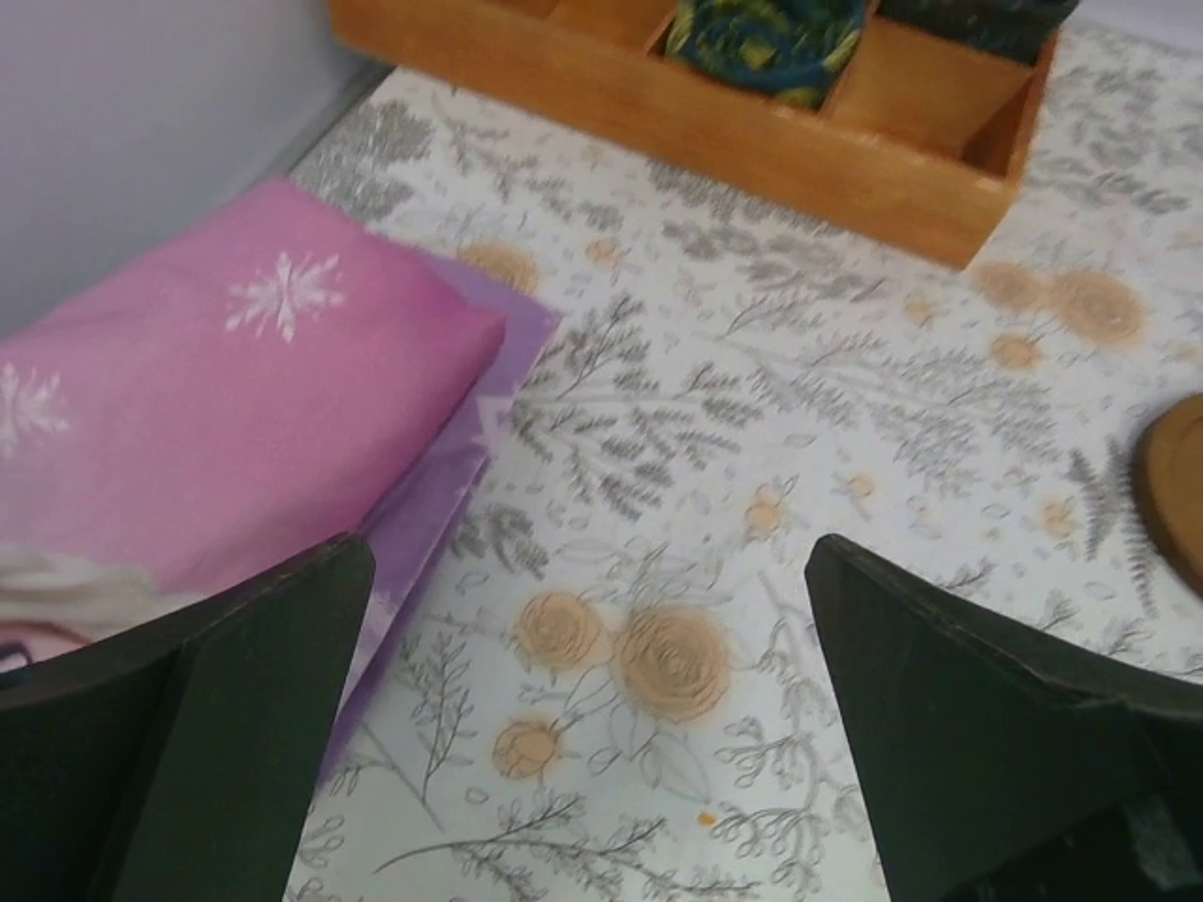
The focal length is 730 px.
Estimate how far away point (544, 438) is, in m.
0.28
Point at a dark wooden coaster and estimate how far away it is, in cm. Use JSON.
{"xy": [1168, 468], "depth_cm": 28.5}
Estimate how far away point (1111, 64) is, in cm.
42.9
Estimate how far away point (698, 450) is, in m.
0.29
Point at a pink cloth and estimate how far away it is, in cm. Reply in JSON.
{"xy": [215, 412], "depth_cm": 22.9}
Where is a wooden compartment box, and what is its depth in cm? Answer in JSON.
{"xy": [861, 155], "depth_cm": 31.3}
